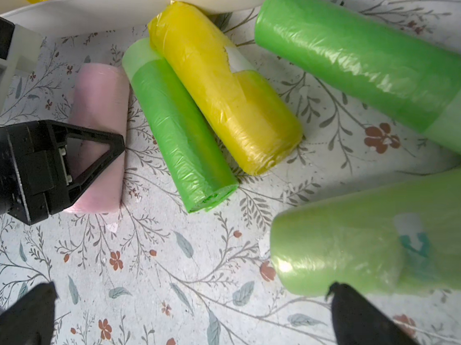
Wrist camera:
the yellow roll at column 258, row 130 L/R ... right
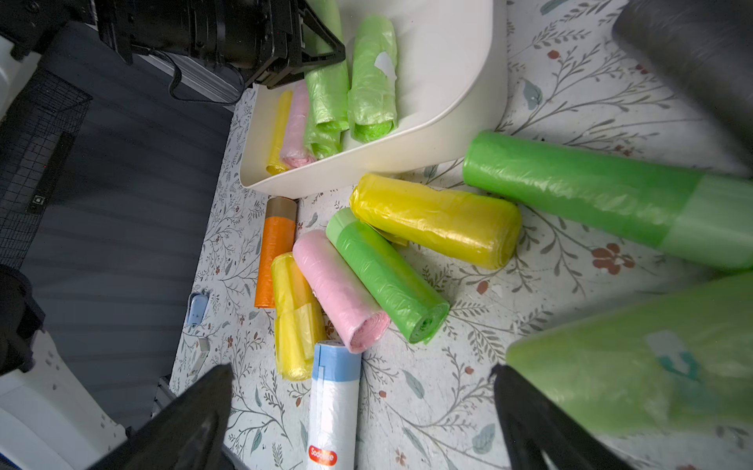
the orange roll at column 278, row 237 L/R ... left
